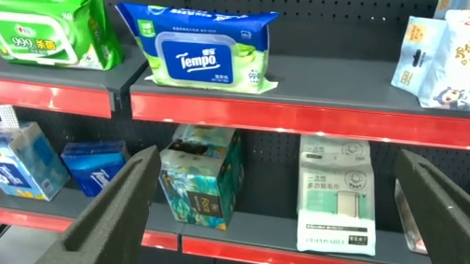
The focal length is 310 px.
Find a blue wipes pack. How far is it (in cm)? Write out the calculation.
Pixel: (94, 159)
Opposite edges: (73, 175), (123, 141)
Span in the image = sqrt((123 - 73)^2 + (175 - 141)^2) = 60 px
Physical span: about 14.1 cm
Depth = focal length * physical span / span in the image = 310 * 14.1 / 60 = 72.8 cm
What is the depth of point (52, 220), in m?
0.747
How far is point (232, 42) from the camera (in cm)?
38.5
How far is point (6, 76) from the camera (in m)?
0.469
